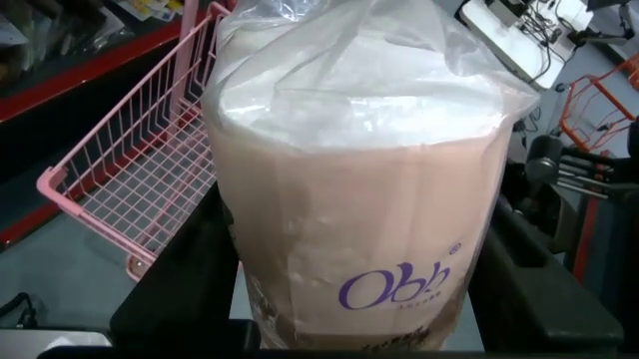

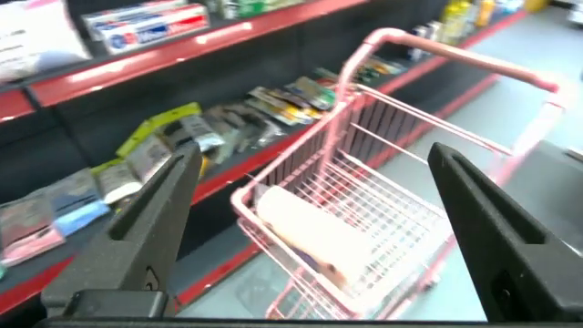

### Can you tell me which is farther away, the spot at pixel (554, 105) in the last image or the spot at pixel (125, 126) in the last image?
the spot at pixel (125, 126) in the last image

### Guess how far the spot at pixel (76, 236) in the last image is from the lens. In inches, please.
approx. 31.6 in

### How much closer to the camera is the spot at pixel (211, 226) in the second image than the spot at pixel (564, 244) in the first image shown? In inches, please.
11.4 in

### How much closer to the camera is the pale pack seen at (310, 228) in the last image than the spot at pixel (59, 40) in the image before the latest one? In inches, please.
11.5 in

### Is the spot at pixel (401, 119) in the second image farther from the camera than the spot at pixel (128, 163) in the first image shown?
yes

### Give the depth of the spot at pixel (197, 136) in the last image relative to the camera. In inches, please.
approx. 35.5 in

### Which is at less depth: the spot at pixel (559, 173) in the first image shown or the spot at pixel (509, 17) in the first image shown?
the spot at pixel (509, 17) in the first image shown

